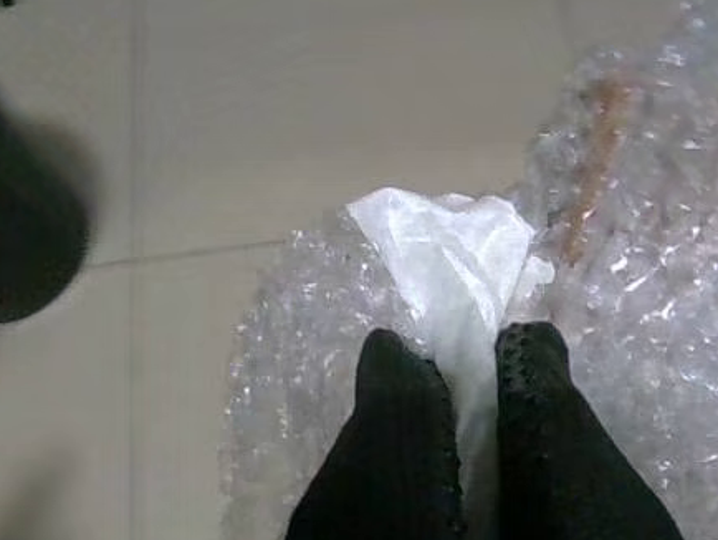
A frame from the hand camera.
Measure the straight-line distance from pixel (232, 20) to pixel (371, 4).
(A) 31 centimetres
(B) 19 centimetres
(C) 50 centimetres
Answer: (B) 19 centimetres
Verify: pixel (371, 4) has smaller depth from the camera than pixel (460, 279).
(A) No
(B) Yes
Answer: (A) No
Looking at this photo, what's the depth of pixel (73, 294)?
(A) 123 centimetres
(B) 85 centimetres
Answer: (B) 85 centimetres
